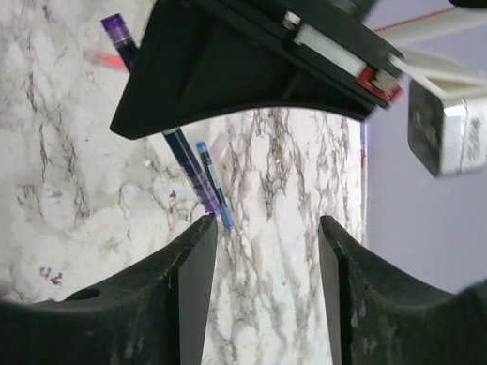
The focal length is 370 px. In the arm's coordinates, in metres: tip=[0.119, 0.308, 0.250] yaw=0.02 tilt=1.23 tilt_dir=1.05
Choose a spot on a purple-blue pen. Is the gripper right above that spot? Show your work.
Purple-blue pen: pixel (114, 25)
Spot straight below the gripper: (29, 215)
Gap right in the image ≈ -0.033 m (measured parallel to the ground, though from here the point appears right of the landing spot)
Gap up in the image ≈ 0.088 m
Image right, in the arm's axes = (cos(yaw), sin(yaw)) = (cos(0.02), sin(0.02)) = (1.000, 0.020)
Image up, in the arm's axes = (-sin(yaw), cos(yaw)) = (-0.020, 1.000)
Move = gap right × image right + gap up × image up = -0.033 × (1.000, 0.020) + 0.088 × (-0.020, 1.000) = (-0.035, 0.087) m
New position = tip + move = (0.119, 0.308) + (-0.035, 0.087) = (0.084, 0.395) m
Distance to move = √((-0.035)² + 0.087²) = 0.094 m
Lined up (within 0.02 m)? 0.094 ≥ 0.02, so no
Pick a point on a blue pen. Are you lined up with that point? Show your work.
Blue pen: pixel (202, 147)
Spot straight below the gripper: (29, 215)
Gap right in the image ≈ 0.173 m
Gap up in the image ≈ 0.072 m
Image right, in the arm's axes = (cos(yaw), sin(yaw)) = (cos(0.02), sin(0.02)) = (1.000, 0.020)
Image up, in the arm's axes = (-sin(yaw), cos(yaw)) = (-0.020, 1.000)
Move = gap right × image right + gap up × image up = 0.173 × (1.000, 0.020) + 0.072 × (-0.020, 1.000) = (0.172, 0.075) m
New position = tip + move = (0.119, 0.308) + (0.172, 0.075) = (0.291, 0.383) m
Distance to move = √(0.172² + 0.075²) = 0.188 m
Lined up (within 0.02 m)? 0.188 ≥ 0.02, so no
